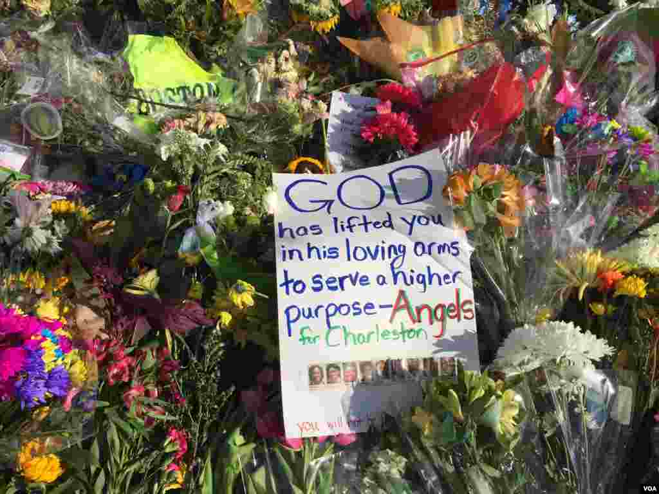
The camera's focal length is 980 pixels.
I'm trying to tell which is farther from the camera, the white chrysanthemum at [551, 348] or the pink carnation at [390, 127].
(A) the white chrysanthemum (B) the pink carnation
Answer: B
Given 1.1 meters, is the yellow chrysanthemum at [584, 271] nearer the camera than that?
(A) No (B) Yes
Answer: A
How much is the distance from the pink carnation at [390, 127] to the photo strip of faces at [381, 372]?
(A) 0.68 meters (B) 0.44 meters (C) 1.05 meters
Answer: B
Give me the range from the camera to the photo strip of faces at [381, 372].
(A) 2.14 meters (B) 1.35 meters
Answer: B
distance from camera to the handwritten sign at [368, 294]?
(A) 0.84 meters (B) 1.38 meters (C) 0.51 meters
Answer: B
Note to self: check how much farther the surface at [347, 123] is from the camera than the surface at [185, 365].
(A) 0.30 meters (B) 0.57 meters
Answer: A
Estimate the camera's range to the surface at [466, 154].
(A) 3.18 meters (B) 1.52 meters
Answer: B
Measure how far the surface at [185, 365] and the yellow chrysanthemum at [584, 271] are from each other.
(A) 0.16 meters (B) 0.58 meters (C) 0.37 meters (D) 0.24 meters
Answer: B
